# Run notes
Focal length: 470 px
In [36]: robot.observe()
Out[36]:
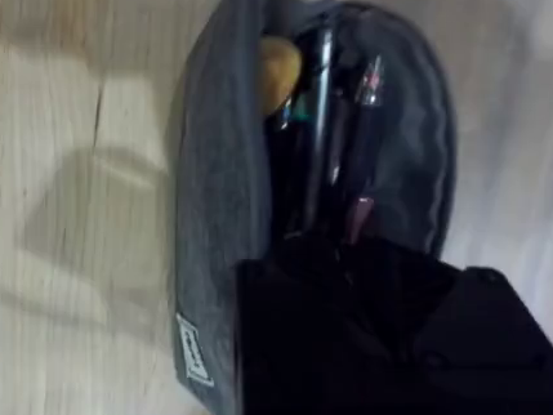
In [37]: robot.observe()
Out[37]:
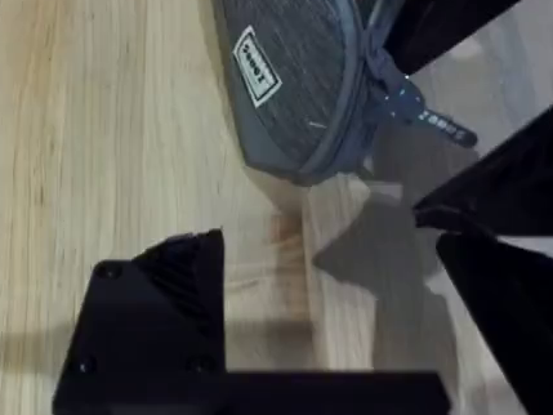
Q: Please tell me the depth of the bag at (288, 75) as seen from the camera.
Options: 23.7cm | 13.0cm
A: 23.7cm
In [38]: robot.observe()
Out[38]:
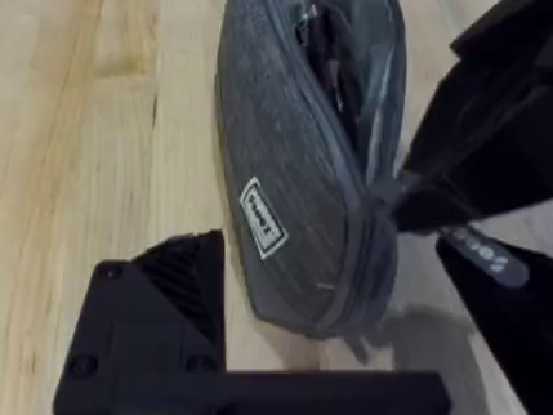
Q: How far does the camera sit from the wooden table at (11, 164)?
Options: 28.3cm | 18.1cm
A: 28.3cm
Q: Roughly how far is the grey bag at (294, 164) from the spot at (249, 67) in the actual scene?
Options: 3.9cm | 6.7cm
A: 6.7cm
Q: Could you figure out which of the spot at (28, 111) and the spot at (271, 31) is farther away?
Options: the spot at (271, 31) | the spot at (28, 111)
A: the spot at (28, 111)
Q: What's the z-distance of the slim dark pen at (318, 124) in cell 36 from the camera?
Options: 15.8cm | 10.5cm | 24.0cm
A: 24.0cm
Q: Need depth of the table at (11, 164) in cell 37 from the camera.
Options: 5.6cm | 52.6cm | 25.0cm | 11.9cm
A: 25.0cm
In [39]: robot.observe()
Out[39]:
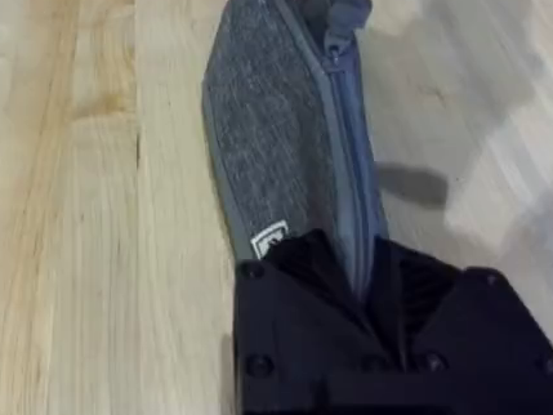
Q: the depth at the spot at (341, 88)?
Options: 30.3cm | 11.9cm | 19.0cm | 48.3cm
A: 19.0cm
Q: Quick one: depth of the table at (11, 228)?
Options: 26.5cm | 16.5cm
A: 26.5cm
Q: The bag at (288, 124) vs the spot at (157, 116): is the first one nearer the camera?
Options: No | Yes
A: Yes
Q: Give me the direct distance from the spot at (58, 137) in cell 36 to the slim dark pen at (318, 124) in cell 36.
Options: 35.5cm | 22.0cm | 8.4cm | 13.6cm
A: 13.6cm
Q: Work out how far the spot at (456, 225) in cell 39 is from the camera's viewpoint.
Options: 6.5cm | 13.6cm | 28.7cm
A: 28.7cm
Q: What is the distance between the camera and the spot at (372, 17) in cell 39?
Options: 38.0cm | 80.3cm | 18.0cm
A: 38.0cm
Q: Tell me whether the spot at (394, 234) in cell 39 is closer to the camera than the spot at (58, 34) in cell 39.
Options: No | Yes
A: Yes
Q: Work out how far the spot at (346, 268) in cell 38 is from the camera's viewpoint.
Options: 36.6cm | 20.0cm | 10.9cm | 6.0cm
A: 20.0cm
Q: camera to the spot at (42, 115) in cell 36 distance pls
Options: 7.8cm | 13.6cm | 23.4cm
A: 23.4cm
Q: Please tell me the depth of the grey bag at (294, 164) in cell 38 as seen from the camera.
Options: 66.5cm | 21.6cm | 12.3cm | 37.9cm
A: 21.6cm
